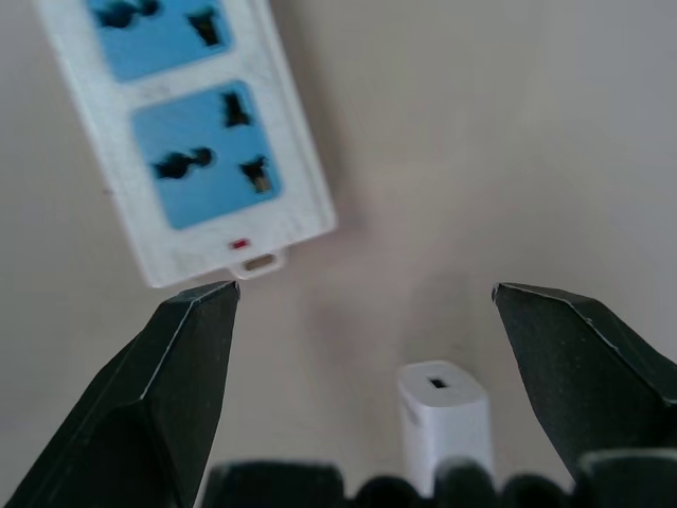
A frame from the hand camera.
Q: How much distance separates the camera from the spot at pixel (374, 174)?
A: Around 6 inches.
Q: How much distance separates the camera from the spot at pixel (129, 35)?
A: Around 5 inches.
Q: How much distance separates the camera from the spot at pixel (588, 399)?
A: Around 3 inches.
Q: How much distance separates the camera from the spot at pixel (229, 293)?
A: Around 4 inches.
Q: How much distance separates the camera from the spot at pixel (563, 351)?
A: Around 3 inches.
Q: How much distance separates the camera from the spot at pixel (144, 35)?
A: Around 5 inches.
